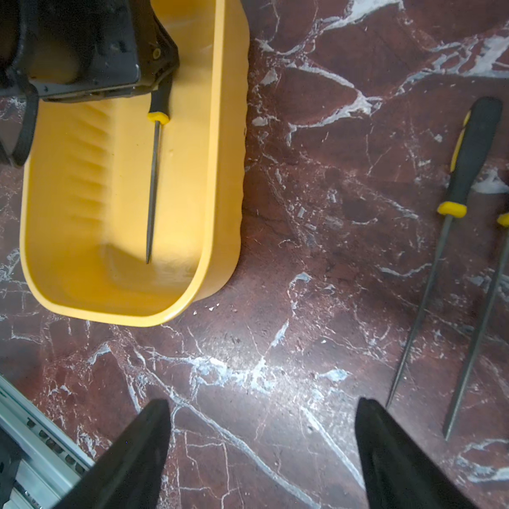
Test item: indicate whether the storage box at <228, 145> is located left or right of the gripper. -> left
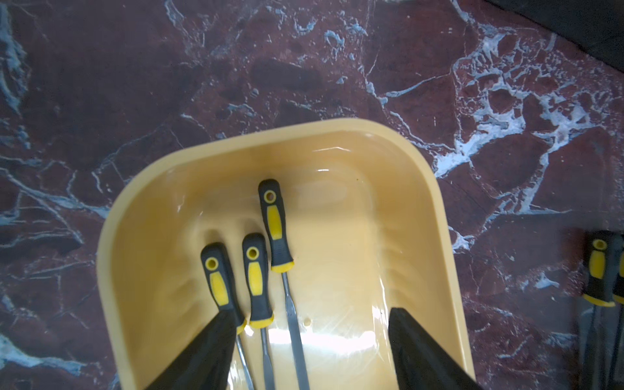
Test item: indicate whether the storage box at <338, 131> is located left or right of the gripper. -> right
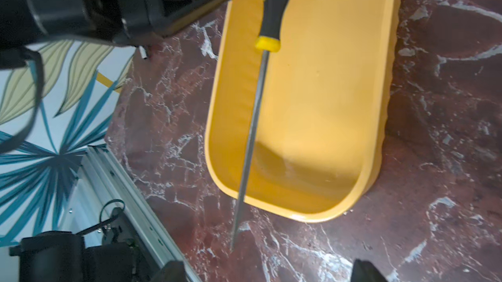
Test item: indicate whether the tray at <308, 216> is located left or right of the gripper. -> right
